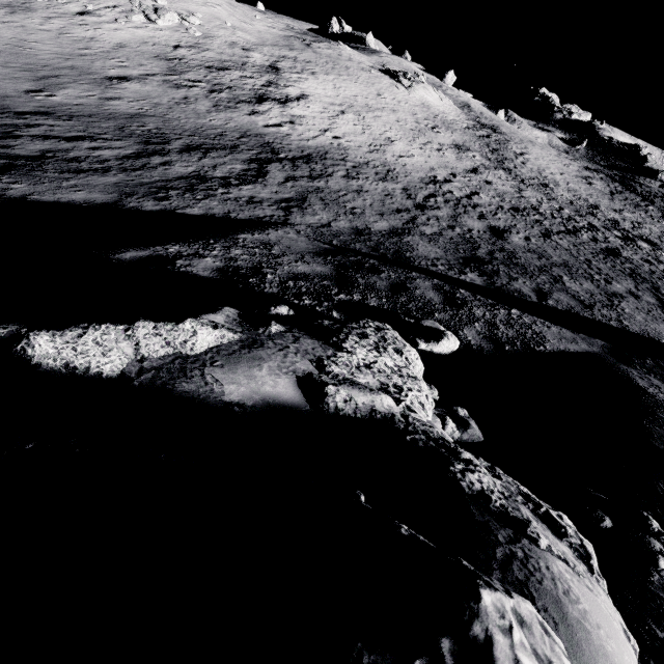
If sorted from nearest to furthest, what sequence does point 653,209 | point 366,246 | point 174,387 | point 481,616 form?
point 481,616 → point 174,387 → point 366,246 → point 653,209

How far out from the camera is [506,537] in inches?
52.1

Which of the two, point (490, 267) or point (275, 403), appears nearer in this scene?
point (275, 403)

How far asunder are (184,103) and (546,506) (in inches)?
814

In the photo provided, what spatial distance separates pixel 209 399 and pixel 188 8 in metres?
36.4

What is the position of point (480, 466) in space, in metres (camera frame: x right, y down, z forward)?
(0.84, 0.75, 1.86)

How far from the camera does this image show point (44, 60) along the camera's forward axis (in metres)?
15.7

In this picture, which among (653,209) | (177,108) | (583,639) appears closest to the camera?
(583,639)

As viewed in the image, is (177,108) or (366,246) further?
(177,108)

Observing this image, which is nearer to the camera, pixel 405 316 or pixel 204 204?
pixel 405 316

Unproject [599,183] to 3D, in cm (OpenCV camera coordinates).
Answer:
(2462, -1372, 3059)

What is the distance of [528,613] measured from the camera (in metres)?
0.79

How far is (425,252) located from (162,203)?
6883mm

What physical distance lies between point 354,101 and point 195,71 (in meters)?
11.7

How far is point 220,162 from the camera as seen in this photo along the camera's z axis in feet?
39.6

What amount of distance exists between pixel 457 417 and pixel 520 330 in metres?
3.86

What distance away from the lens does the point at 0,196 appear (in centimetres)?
680

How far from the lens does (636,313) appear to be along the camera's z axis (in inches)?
328

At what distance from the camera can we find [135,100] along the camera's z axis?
594 inches

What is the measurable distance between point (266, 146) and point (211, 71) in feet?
36.5

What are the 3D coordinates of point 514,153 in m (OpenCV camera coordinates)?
(16.98, -16.69, 30.97)

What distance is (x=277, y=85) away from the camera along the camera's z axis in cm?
2225

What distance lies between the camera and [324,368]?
237 cm
